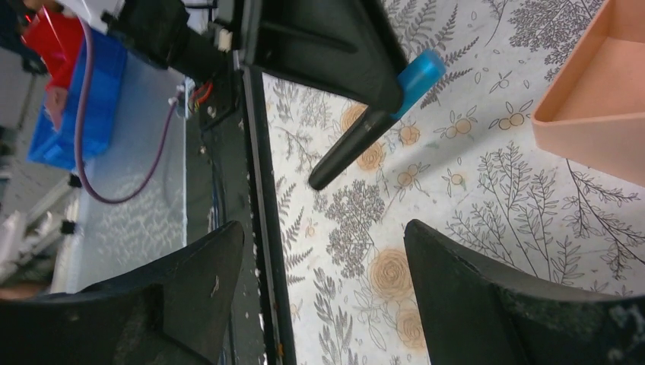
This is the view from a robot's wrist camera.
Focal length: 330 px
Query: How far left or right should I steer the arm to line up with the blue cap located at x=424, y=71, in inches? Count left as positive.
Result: -1.9
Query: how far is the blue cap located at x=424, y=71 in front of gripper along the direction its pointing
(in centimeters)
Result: 6.0
